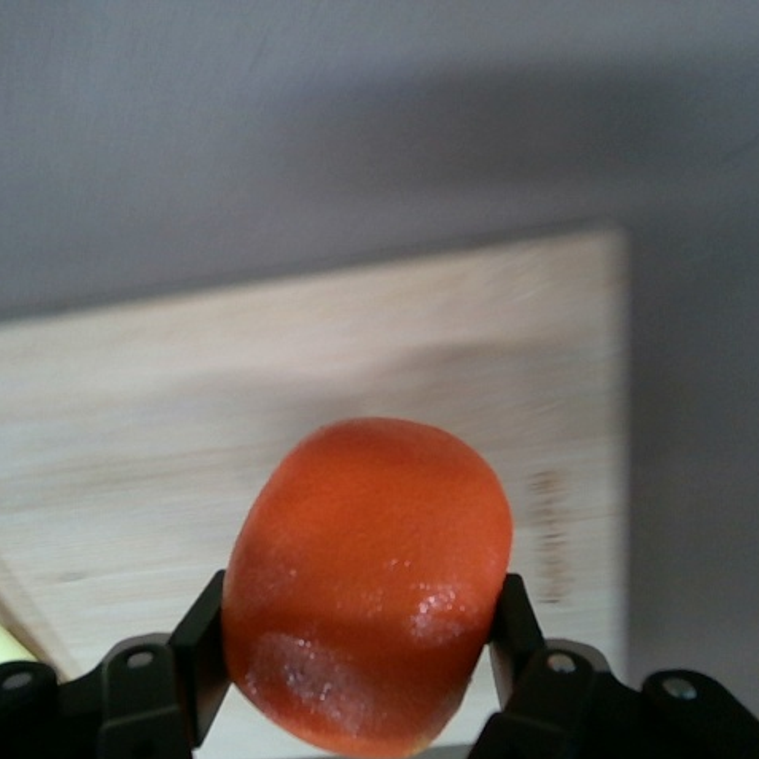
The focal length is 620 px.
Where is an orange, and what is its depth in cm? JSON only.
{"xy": [371, 557], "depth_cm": 12.5}
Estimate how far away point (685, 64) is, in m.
0.181
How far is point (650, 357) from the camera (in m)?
0.222
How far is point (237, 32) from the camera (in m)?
0.177
